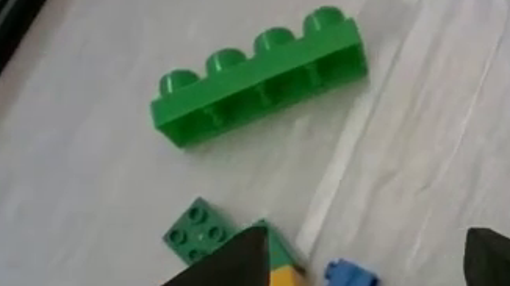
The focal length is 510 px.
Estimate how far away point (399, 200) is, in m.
0.284
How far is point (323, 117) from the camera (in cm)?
30.6
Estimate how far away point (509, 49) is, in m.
0.295
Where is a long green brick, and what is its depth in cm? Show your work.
Position in the image: (293, 69)
Endpoints: (151, 118), (359, 35)
Size in the image = √((359 − 151)² + (118 − 35)²) = 224 px
Real size ≈ 12.6 cm
Depth = focal length × real size / size in the image = 510 × 12.6 / 224 = 28.7 cm
